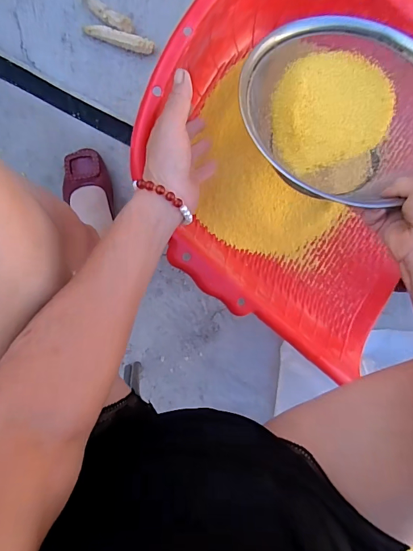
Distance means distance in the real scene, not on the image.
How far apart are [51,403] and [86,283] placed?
3.43 inches

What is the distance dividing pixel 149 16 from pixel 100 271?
612mm

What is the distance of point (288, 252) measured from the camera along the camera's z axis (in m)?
0.584

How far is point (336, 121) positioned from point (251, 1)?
0.187 meters

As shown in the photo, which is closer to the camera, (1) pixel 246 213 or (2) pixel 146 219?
(2) pixel 146 219

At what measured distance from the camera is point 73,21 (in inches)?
25.58

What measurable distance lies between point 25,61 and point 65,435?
67.1cm

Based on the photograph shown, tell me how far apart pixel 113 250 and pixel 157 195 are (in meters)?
0.058

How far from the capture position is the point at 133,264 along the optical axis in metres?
0.298

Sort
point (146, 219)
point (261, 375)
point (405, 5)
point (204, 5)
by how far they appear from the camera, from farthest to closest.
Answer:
point (261, 375) → point (405, 5) → point (204, 5) → point (146, 219)

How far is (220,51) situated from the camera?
50.0cm

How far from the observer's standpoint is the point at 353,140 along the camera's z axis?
1.560 ft

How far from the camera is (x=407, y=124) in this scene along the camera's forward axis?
0.581 m

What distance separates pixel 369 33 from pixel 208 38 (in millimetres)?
191

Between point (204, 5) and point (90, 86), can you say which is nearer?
point (204, 5)

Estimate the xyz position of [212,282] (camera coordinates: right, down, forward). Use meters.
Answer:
(0.007, 0.008, 0.457)

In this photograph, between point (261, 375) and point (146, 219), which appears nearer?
point (146, 219)

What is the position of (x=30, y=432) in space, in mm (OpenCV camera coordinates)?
(-109, 97, 231)

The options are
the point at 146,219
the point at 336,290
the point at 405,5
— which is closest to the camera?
the point at 146,219

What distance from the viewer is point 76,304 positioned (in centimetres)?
27.3

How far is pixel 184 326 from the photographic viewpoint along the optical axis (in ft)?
2.423

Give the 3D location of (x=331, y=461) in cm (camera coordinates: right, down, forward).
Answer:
(13.5, 20.1, 42.0)

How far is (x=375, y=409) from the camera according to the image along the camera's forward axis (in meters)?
0.419
